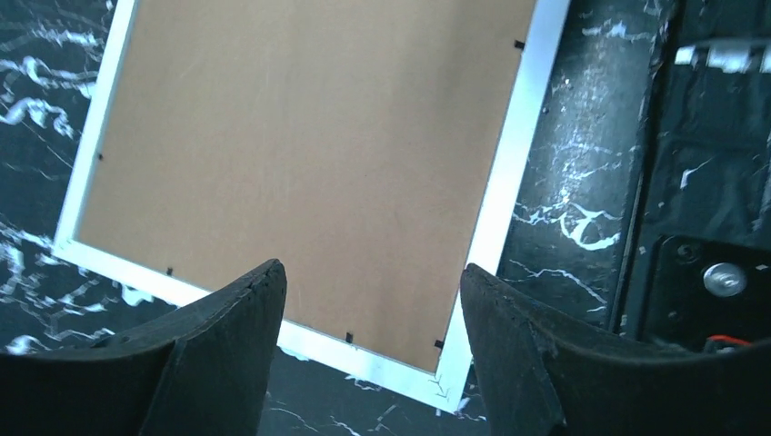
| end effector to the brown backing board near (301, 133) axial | 15.2 centimeters |
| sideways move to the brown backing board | 5.4 centimeters to the left |
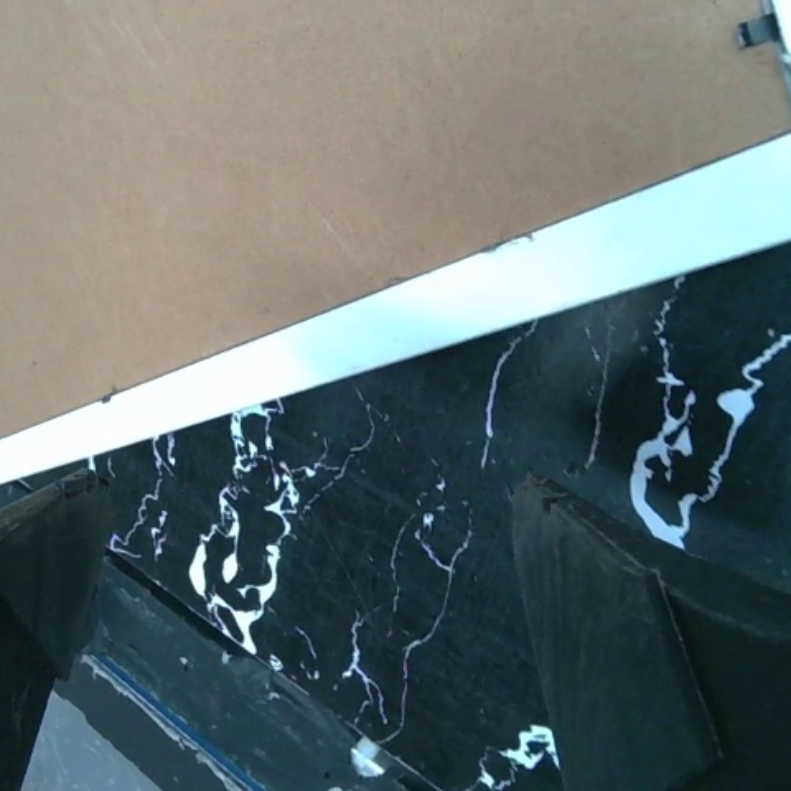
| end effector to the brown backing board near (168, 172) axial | 10.0 centimeters |
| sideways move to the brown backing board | 4.1 centimeters to the left |
